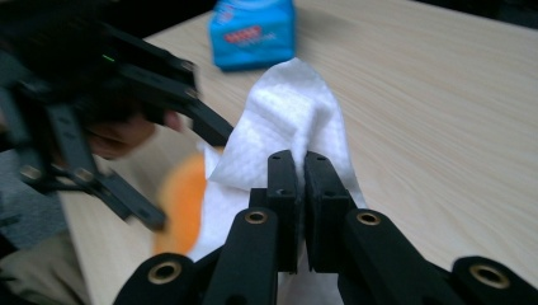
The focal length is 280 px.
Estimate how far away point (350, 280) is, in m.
0.066
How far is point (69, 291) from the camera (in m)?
0.303
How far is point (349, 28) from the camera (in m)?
0.441
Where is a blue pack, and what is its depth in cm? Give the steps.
Pixel: (251, 27)
Endpoints: (209, 34), (295, 34)
Span in the image = 295 - 209 = 86 px
Actual span: about 11.0 cm
Distance = focal length * actual span / span in the image = 280 * 11.0 / 86 = 35.8 cm
